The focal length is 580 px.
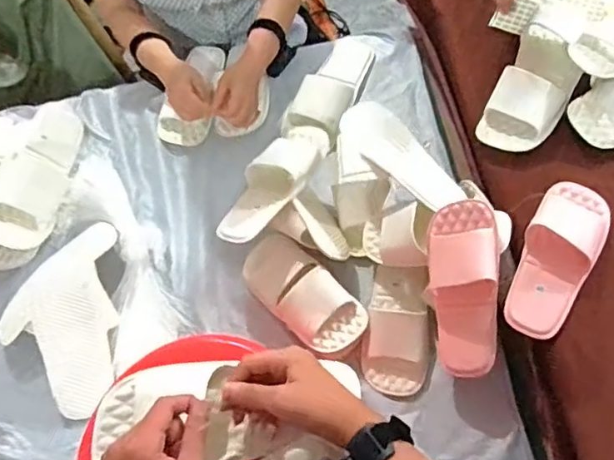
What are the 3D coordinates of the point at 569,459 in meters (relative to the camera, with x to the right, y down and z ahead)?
(0.336, 0.293, 0.697)

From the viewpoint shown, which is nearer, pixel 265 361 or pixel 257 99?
pixel 265 361

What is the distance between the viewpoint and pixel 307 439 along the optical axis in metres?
0.567

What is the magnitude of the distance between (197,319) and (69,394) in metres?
0.204

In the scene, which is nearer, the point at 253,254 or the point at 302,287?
the point at 302,287

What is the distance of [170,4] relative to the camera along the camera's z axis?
117.9cm

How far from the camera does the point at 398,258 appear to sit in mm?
862

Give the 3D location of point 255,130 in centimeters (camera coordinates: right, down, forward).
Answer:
(-8.7, -18.4, 110.3)

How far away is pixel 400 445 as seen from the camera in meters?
0.489

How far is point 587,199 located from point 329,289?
1.313 feet

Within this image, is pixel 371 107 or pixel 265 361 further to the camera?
pixel 371 107

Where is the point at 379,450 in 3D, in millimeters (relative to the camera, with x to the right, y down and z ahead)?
(64, 187, 488)

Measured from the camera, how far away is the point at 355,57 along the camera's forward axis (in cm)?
112.7

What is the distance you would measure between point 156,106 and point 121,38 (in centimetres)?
22.2

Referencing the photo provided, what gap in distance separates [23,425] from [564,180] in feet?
2.881

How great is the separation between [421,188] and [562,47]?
322mm

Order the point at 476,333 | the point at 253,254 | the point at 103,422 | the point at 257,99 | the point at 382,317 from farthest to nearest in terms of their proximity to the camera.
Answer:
the point at 257,99
the point at 253,254
the point at 382,317
the point at 476,333
the point at 103,422

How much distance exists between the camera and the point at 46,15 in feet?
4.746

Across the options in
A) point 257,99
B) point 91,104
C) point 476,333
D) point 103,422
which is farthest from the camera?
point 91,104

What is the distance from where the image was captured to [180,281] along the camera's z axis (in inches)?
39.03

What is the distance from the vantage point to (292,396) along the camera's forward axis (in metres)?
0.528

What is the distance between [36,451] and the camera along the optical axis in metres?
0.914

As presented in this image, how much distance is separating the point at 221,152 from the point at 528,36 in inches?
22.86
